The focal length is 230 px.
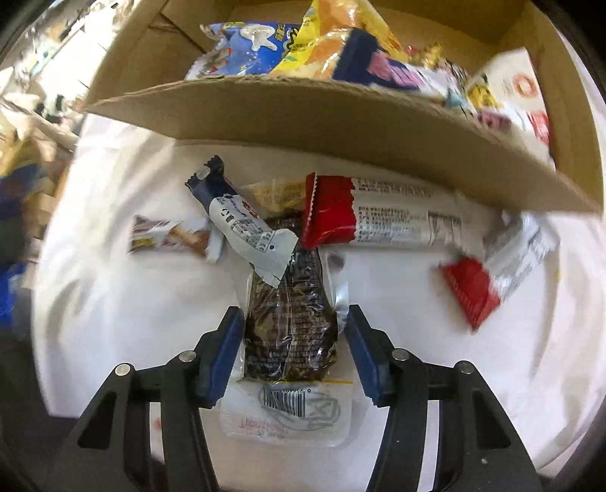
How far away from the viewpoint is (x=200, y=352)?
75 millimetres

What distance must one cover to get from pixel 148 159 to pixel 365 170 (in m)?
0.177

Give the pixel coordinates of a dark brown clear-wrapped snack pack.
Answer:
[291, 321]

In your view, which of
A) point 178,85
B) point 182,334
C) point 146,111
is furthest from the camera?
point 182,334

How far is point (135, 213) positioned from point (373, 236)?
0.179 m

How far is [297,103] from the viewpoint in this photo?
0.240ft

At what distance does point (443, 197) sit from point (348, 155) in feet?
0.196

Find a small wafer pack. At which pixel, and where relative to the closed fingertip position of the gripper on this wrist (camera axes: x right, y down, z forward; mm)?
(170,238), offset (-82, -45, 9)

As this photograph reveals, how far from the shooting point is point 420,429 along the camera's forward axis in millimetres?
41

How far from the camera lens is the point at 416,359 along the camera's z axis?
0.068m

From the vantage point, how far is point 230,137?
13.8 centimetres

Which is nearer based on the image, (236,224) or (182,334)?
(236,224)

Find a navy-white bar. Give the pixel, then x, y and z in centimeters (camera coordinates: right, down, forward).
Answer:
[242,219], at (-2.5, -1.6, 11.0)

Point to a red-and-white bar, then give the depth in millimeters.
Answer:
(382, 215), 109 millimeters

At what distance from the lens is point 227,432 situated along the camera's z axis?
11.2cm

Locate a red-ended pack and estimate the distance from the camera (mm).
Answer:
(492, 272), 101 mm

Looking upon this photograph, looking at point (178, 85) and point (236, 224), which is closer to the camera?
point (178, 85)

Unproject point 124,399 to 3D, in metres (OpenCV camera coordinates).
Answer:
(-0.052, 0.046, 0.047)

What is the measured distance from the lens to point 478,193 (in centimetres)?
9.8

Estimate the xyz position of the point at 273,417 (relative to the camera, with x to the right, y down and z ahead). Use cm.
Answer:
(-1.0, 8.6, 9.8)

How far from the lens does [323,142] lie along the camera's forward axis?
0.113 m

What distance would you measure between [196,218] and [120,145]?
0.518ft
